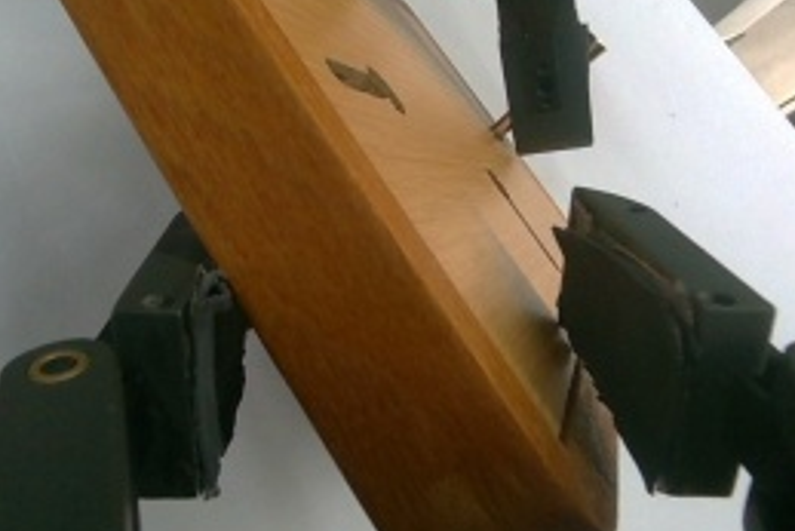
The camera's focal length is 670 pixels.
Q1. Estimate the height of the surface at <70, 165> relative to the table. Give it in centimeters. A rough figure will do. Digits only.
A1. 0

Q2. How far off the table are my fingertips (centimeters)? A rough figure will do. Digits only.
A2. 7

